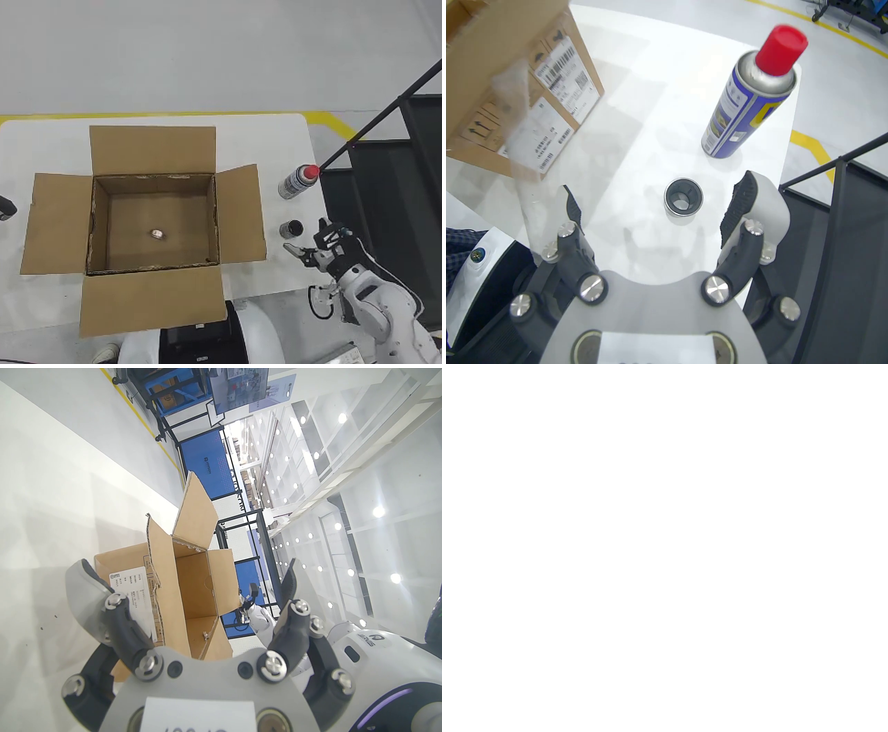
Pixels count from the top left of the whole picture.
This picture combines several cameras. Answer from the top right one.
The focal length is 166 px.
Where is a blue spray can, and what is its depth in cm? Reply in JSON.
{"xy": [750, 103], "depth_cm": 16.2}
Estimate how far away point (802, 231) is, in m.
0.73
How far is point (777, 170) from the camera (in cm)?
28.6
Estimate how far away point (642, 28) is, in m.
0.41
